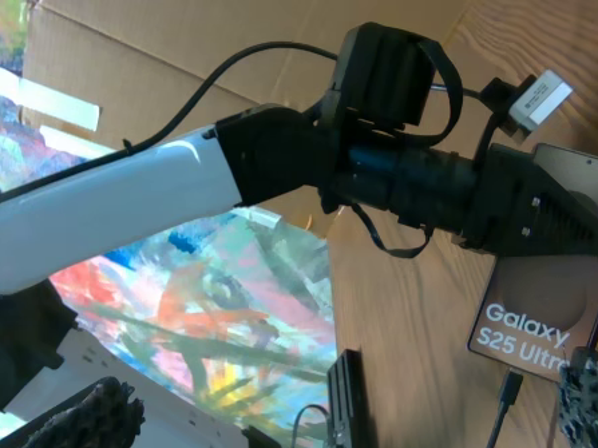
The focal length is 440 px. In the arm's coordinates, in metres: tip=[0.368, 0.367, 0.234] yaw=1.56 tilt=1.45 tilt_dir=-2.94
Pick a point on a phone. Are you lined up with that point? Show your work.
Phone: pixel (550, 292)
Where the gripper would land if lowered straight down: right of the picture
Offset right in the picture ~ -0.038 m
Offset up in the picture ~ 0.164 m
Picture right, in the arm's axes = (cos(yaw), sin(yaw)) = (cos(1.56), sin(1.56)) = (0.011, 1.000)
Picture up, in the arm's axes = (-sin(yaw), cos(yaw)) = (-1.000, 0.011)
Move = offset right * picture right + offset up * picture up = -0.038 * (0.011, 1.000) + 0.164 * (-1.000, 0.011) = (-0.164, -0.036) m
Goal = tip + move = (0.368, 0.367) + (-0.164, -0.036) = (0.204, 0.331) m
Length of the move = sqrt((-0.164)**2 + (-0.036)**2) = 0.168 m
Lined up (within 0.02 m)? 0.168 >= 0.02, so no
